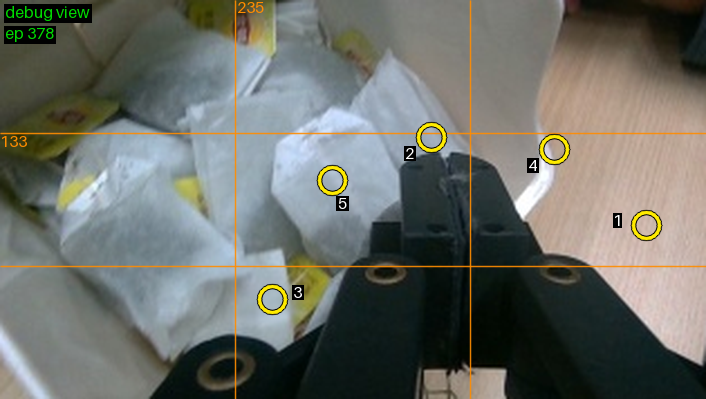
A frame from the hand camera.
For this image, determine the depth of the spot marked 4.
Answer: 221 millimetres
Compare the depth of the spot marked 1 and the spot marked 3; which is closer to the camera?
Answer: the spot marked 3
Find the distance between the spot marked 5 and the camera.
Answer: 160 millimetres
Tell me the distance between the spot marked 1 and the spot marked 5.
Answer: 138 millimetres
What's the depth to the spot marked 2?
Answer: 162 millimetres
